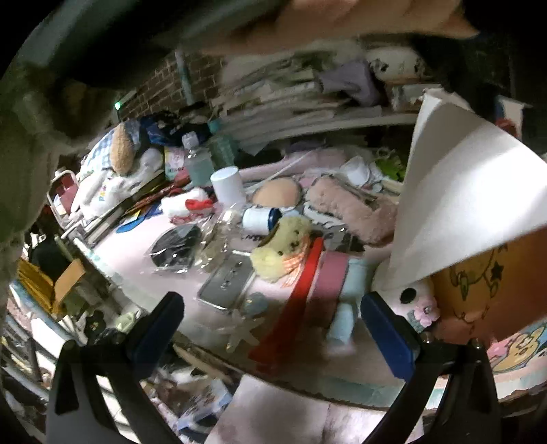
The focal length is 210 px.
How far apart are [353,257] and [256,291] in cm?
8.6

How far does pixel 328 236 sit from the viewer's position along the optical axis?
0.205 meters

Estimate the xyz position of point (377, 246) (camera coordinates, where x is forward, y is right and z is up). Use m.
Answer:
(0.180, 0.098, -0.014)

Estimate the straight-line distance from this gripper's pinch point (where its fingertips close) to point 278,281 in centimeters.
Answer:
4.7

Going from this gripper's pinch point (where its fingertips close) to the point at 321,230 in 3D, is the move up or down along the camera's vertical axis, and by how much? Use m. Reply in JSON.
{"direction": "up", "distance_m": 0.038}

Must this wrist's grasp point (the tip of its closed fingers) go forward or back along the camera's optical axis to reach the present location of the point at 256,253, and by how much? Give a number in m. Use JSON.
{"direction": "forward", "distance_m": 0.044}

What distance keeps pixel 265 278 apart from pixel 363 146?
0.309 metres

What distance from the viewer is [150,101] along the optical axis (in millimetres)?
798

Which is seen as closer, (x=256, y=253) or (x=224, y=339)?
(x=224, y=339)

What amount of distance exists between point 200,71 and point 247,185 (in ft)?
2.241

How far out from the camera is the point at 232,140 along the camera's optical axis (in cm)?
36.6

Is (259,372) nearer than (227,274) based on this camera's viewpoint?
Yes

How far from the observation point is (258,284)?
177 millimetres

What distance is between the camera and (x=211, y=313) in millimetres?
161

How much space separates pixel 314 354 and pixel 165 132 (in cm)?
44.0

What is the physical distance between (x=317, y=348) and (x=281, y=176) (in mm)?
268

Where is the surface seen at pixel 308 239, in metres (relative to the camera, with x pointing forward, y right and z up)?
(0.188, 0.032, -0.007)

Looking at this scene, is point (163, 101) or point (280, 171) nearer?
point (280, 171)

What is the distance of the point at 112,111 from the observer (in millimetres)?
922

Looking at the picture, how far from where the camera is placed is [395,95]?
0.727 ft

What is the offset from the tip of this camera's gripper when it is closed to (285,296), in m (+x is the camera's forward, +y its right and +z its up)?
(0.032, 0.009, -0.015)

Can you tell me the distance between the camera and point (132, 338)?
0.201 feet

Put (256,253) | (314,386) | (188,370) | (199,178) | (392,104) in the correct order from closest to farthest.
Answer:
1. (314,386)
2. (256,253)
3. (392,104)
4. (199,178)
5. (188,370)

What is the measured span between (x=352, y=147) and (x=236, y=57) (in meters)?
0.389

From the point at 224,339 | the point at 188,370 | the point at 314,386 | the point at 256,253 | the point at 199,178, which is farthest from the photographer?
the point at 188,370

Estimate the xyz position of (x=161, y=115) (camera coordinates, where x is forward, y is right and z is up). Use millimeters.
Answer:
(415, -282, 294)

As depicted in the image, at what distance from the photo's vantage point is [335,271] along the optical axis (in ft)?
0.491
